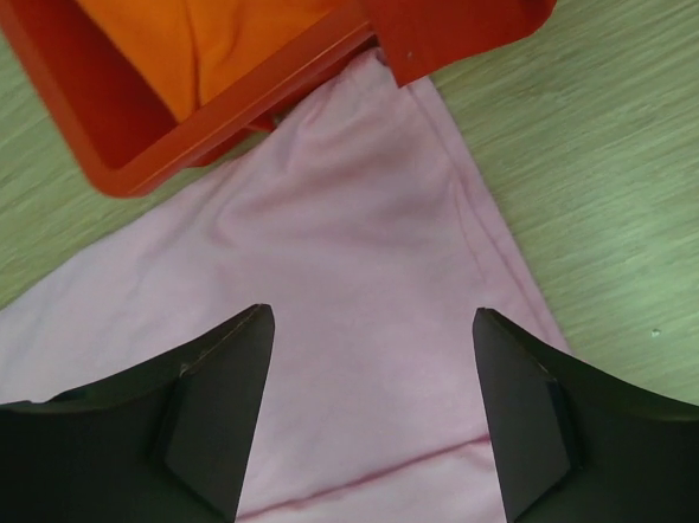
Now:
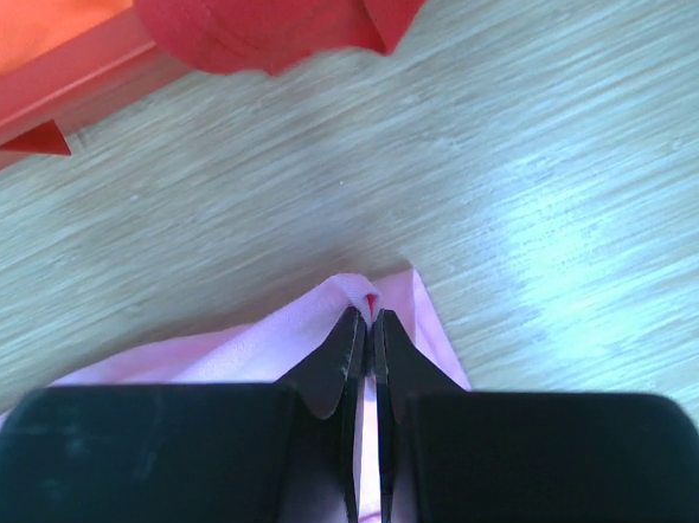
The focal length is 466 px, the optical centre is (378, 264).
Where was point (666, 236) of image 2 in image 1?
out of view
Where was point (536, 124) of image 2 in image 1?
[637, 73]
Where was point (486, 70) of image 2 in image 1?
[588, 28]
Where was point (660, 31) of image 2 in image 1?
out of view
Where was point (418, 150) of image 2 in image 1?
[526, 105]
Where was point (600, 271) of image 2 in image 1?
out of view
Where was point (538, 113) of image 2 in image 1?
[639, 62]
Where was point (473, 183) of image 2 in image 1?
[577, 131]
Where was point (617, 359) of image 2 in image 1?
out of view
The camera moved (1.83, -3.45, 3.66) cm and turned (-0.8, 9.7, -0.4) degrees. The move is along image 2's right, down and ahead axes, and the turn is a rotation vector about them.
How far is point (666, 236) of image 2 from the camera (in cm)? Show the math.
In image 1: out of view, so can't triangulate
Depth ~ 21.6 cm
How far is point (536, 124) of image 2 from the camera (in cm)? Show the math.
In image 1: (637, 73)
Lens distortion: small
Without the rotation = (637, 73) rotated by (0.8, -9.7, 0.4) degrees = (544, 81)
Shift in y = 81 - 124 = -43 px
Pixels from centre = 81 - 264 = -183 px
Depth = (focal length * move down - pixels from centre * move ahead) / shift = (466 * (-3.45) - (-183) * 3.66) / (-43) = (-1607.7 - (-669.78)) / (-43) = -937.92 / (-43) = 21.8 cm
